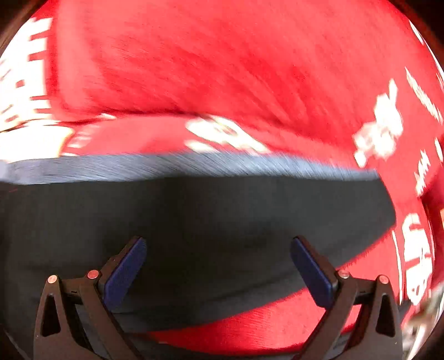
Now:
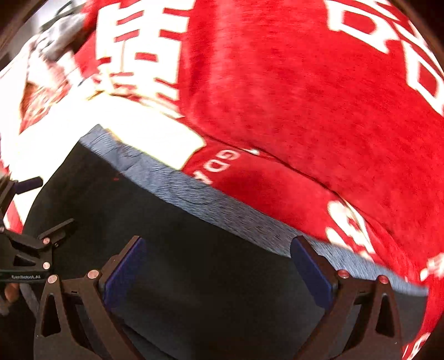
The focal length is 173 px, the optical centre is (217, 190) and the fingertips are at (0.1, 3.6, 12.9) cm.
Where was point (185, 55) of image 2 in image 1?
[48, 68]
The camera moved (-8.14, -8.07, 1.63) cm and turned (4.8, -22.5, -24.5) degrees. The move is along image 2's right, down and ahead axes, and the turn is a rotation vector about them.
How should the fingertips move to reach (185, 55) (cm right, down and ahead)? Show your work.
In image 1: (48, 68)
Lens distortion: too large to triangulate
Depth by eye ≈ 19.5 cm
Right of the camera ≈ -4.8 cm
Down from the camera ≈ -20.1 cm
From the fingertips = (right, down, depth) - fingertips = (-4.8, -20.1, 19.5) - (0.1, 3.6, 12.9) = (-4.9, -23.7, 6.6) cm
Between the fingers? no
